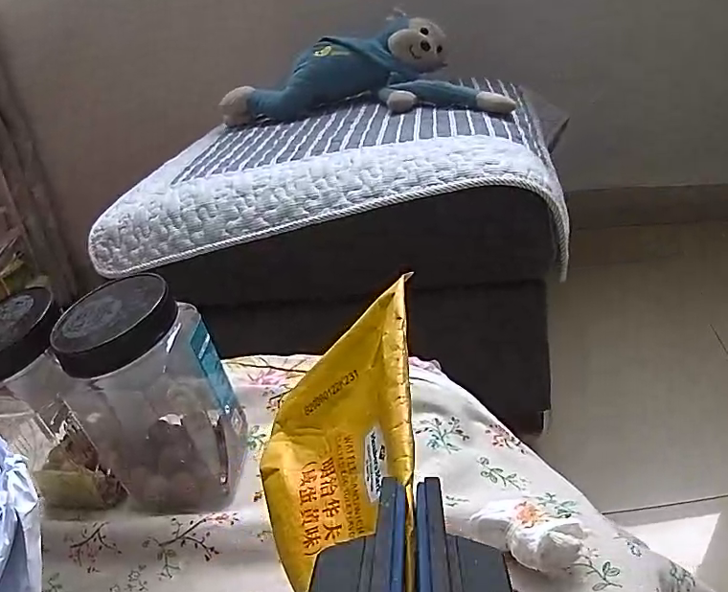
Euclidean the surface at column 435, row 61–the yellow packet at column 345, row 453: 32.0 in.
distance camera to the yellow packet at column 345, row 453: 6.8 in.
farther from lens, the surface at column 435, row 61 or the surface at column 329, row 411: The surface at column 435, row 61.
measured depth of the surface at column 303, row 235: 24.5 in.
